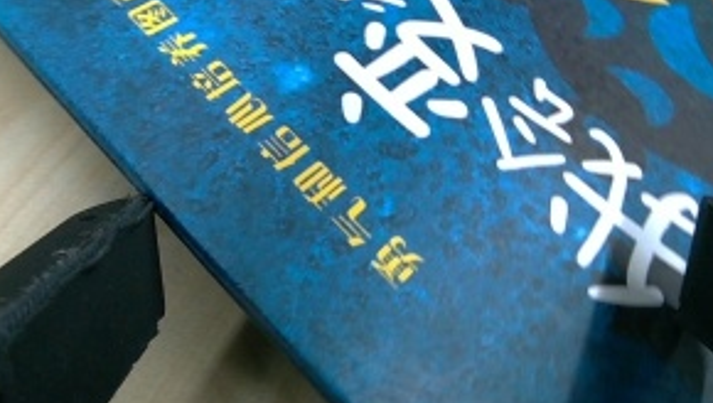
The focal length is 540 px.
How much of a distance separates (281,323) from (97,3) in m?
0.07

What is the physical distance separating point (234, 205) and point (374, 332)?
0.03 metres

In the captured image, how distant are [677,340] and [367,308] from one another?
0.06 meters

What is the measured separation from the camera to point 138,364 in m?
0.12

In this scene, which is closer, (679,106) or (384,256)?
(384,256)

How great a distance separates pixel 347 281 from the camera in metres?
0.09

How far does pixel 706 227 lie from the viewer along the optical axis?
0.268 feet

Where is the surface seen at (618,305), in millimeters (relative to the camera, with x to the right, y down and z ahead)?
(46, 18, 93)

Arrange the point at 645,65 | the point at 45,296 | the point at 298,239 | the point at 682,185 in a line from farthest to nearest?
the point at 645,65
the point at 682,185
the point at 298,239
the point at 45,296

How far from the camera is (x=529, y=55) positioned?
4.86 inches

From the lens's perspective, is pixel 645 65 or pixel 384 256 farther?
pixel 645 65

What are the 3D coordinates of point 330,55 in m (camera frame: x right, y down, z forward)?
(-0.005, -0.030, 0.108)

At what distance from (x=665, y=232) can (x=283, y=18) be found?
8.8 centimetres

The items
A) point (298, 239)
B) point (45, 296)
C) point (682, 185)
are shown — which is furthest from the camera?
point (682, 185)

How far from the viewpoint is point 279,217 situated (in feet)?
0.29

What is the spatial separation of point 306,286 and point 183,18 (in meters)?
0.06

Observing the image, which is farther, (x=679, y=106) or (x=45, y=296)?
(x=679, y=106)

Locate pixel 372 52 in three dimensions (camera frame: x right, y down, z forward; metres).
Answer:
(0.003, -0.032, 0.112)

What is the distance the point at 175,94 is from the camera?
9.7 cm

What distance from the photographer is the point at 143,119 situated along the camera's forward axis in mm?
94

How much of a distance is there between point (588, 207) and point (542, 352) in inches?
1.21

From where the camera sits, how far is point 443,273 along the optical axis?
91 mm

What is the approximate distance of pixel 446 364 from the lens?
84mm
